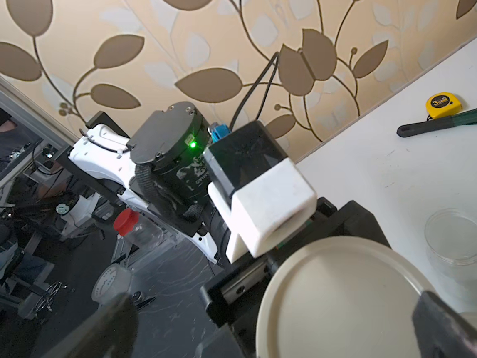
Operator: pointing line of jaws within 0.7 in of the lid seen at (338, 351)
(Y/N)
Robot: N.
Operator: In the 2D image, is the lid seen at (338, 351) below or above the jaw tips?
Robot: Below.
